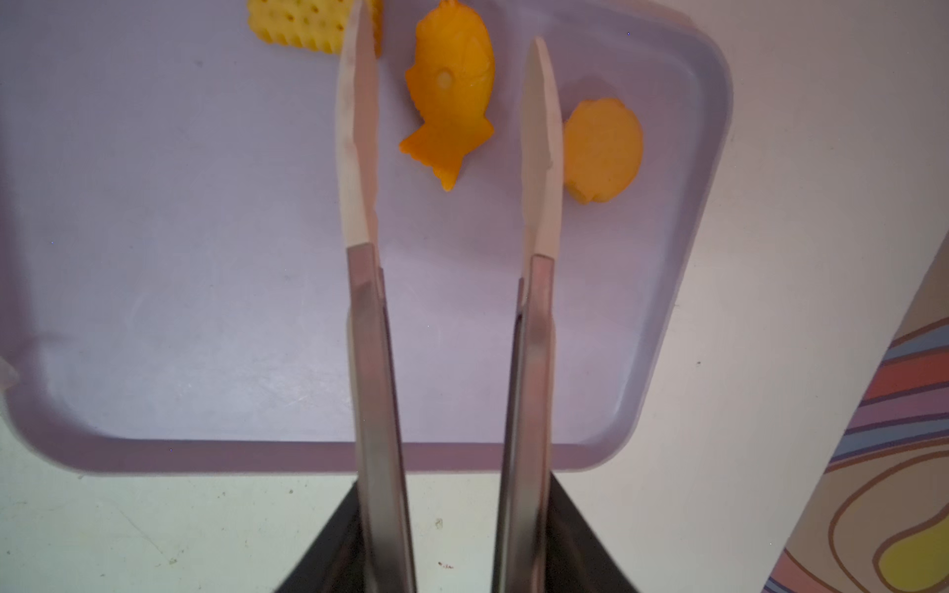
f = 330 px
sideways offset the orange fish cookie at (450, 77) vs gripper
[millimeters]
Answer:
6 millimeters left
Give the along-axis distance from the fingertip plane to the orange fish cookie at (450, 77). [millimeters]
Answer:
93 millimeters
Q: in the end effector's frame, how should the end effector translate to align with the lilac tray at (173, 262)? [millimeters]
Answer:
128 millimeters left and 35 millimeters up
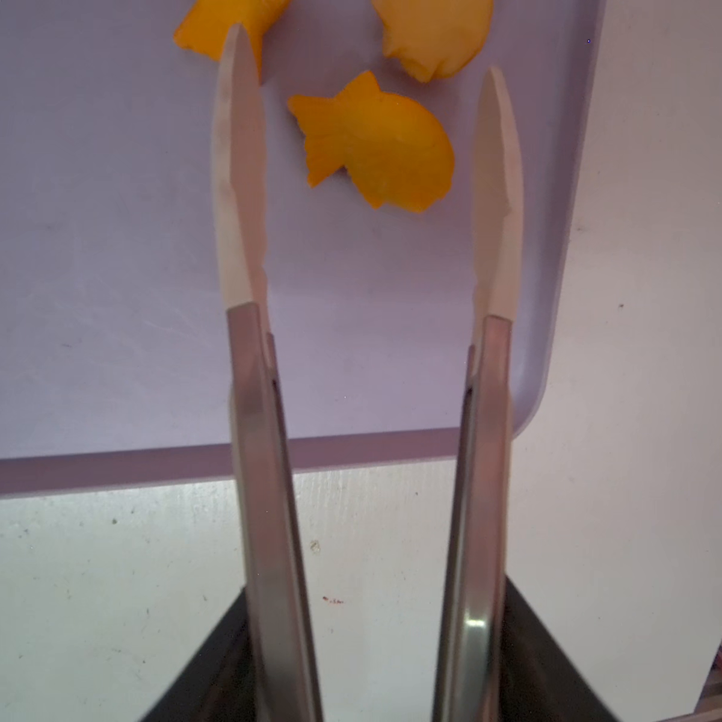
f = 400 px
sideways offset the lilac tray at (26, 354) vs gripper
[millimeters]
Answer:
138 millimeters left
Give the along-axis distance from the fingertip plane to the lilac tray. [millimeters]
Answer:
75 millimeters
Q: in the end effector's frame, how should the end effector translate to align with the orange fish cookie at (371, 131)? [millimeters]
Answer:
6 millimeters left and 92 millimeters up
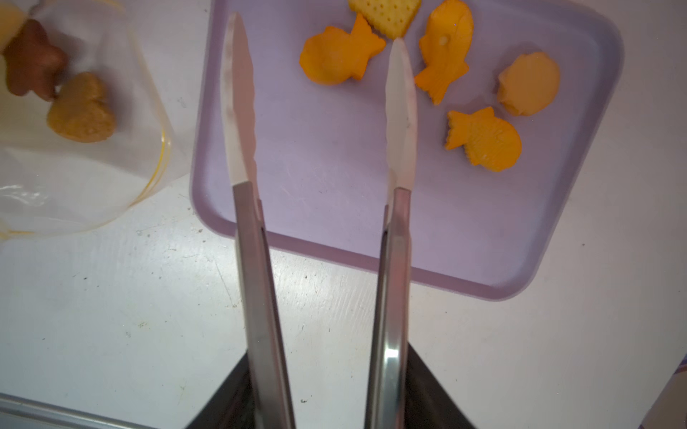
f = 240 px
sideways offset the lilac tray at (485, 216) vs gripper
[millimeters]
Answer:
138 millimeters right
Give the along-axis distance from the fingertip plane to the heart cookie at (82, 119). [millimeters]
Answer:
128 millimeters
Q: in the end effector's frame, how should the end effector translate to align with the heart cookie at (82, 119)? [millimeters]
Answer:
192 millimeters left and 66 millimeters up
